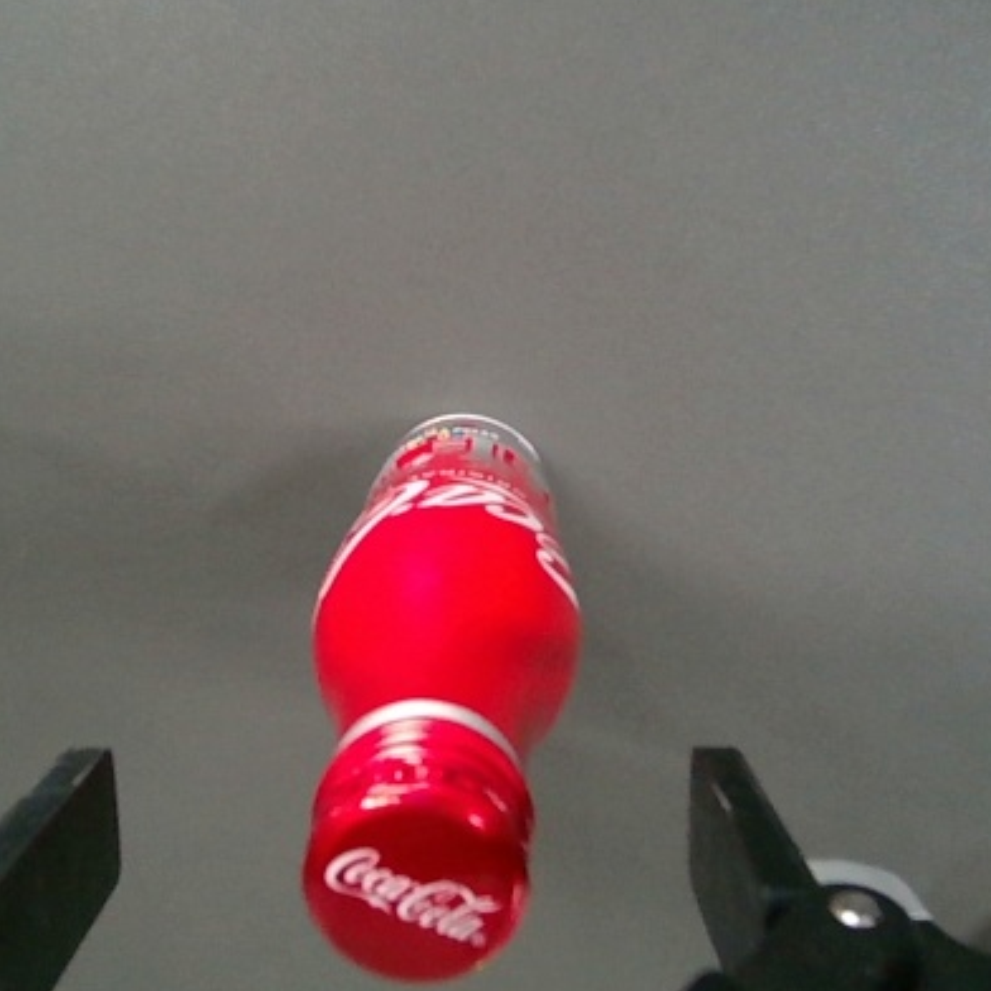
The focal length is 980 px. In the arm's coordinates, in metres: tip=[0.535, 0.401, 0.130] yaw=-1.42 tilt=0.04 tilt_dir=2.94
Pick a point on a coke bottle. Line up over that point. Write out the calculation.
Coke bottle: at (438, 686)
Going straight down, the gripper lands at: (392, 765)
Gap right in the picture ~ 0.008 m
Gap up in the picture ~ 0.012 m
Picture right, in the arm's axes = (cos(yaw), sin(yaw)) = (cos(-1.42), sin(-1.42)) = (0.150, -0.989)
Picture up, in the arm's axes = (-sin(yaw), cos(yaw)) = (0.989, 0.150)
Move = gap right * picture right + gap up * picture up = 0.008 * (0.150, -0.989) + 0.012 * (0.989, 0.150) = (0.013, -0.006) m
New position = tip + move = (0.535, 0.401) + (0.013, -0.006) = (0.548, 0.395) m
Distance to move = sqrt(0.013**2 + (-0.006)**2) = 0.014 m
Lined up to begin with (within 0.02 m)? 0.014 < 0.02, so yes
